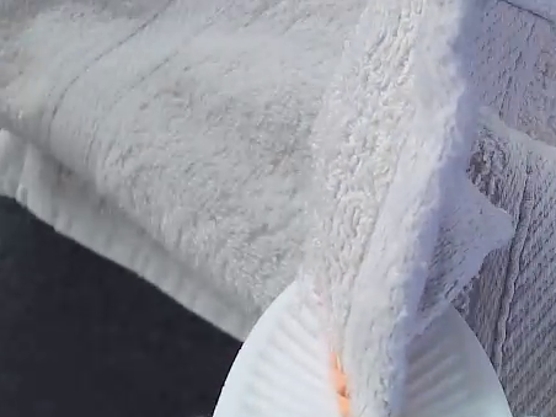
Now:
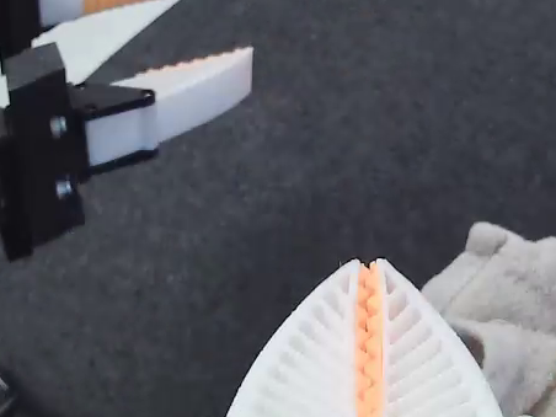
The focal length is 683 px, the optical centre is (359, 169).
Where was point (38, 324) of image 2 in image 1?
out of view
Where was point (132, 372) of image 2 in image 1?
out of view
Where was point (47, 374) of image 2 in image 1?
out of view
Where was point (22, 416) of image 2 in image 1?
out of view
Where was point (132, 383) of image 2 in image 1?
out of view
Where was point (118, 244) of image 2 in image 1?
out of view
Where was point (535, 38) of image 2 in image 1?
out of view
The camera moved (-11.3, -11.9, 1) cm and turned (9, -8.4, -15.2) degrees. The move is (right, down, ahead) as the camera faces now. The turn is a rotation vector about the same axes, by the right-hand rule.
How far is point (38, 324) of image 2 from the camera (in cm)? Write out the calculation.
Match in image 1: out of view, so can't triangulate
Depth ≈ 32.9 cm
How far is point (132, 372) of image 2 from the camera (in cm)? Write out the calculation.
Match in image 1: out of view, so can't triangulate
Depth ≈ 30.1 cm
